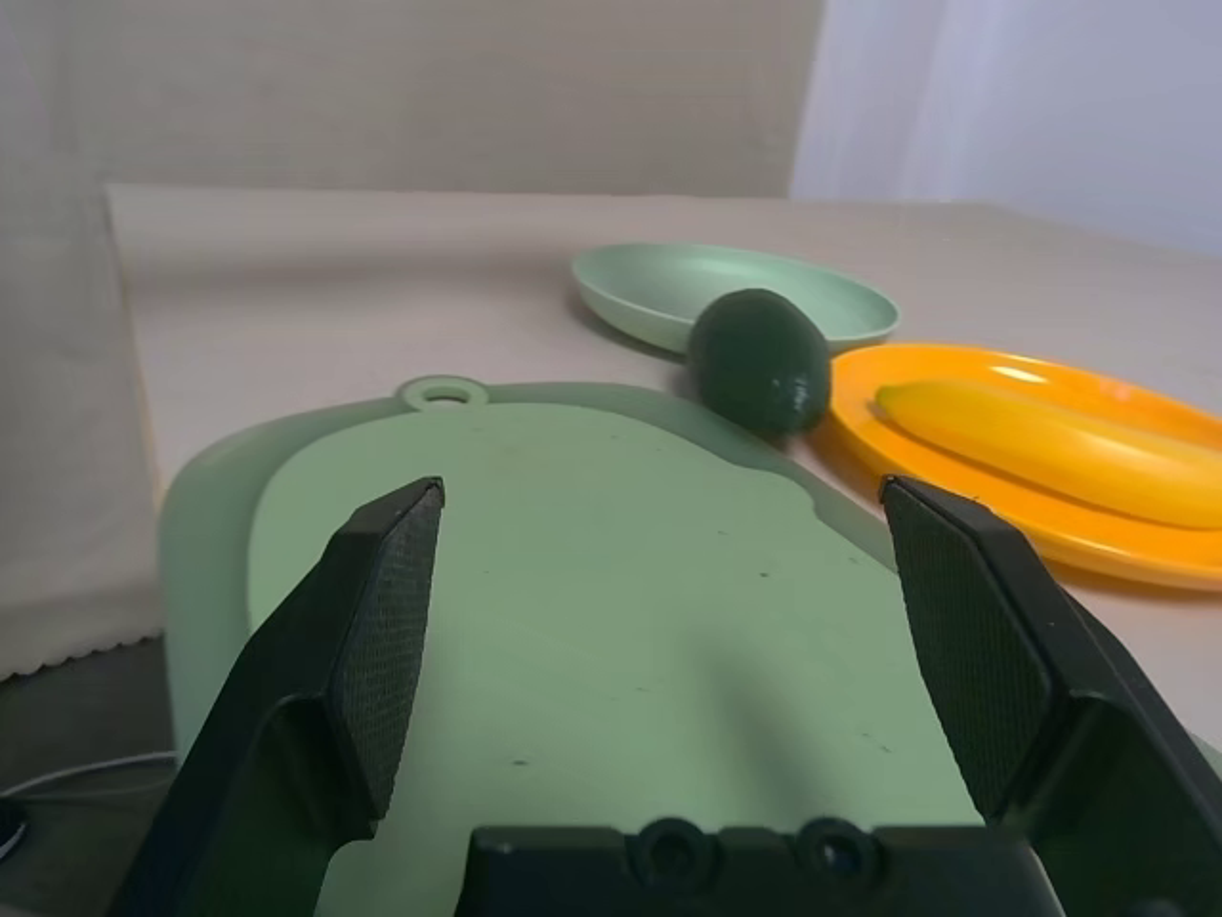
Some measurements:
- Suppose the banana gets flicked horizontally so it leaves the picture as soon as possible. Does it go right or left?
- right
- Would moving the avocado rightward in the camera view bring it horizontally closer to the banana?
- yes
